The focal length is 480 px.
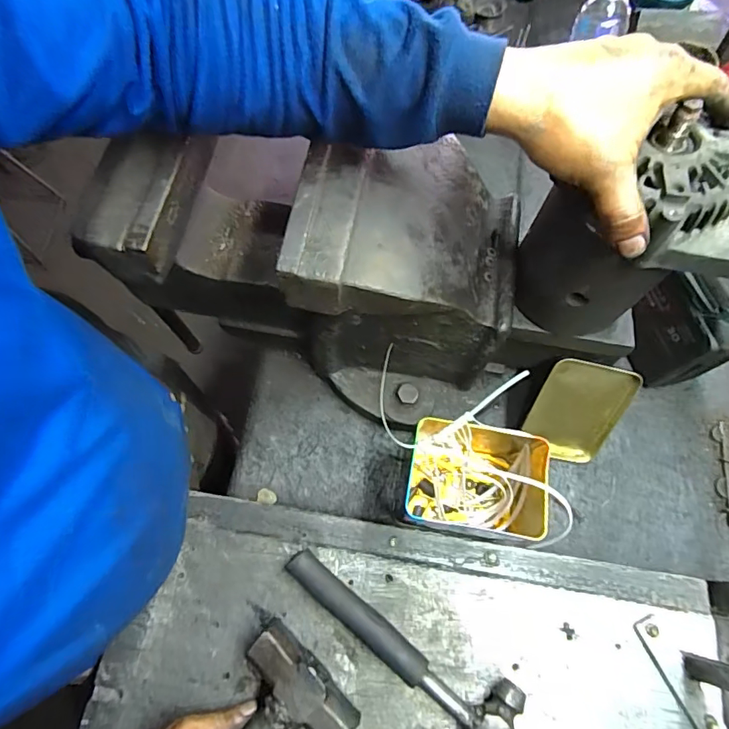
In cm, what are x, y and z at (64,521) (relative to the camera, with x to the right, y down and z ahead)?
(-17.6, 9.3, 28.4)

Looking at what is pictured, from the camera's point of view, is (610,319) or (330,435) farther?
(330,435)

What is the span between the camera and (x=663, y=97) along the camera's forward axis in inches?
10.97

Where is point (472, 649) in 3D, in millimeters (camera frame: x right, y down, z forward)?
(104, 274, 464)

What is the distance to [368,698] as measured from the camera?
448 mm

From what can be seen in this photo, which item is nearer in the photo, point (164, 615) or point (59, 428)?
point (59, 428)

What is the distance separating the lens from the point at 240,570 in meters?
0.488

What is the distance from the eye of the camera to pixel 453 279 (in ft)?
1.277

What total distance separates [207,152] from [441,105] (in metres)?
0.217

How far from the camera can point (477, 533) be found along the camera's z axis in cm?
50.7

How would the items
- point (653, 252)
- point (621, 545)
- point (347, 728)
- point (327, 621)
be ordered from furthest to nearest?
point (621, 545) > point (327, 621) > point (347, 728) > point (653, 252)

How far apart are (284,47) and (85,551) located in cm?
32.7

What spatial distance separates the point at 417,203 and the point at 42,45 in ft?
0.824

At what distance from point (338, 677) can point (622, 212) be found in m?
0.456

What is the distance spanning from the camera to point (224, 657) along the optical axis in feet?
1.503

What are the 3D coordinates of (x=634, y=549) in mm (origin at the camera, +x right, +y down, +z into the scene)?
(297, 204, 531)

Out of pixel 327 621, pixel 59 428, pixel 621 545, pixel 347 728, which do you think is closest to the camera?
pixel 59 428

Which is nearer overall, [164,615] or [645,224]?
[645,224]

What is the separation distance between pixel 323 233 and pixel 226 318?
0.796 feet

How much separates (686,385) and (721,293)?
174mm

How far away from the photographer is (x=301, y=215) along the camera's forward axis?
0.348 m

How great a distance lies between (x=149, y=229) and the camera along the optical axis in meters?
0.342

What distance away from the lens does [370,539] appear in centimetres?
50.4
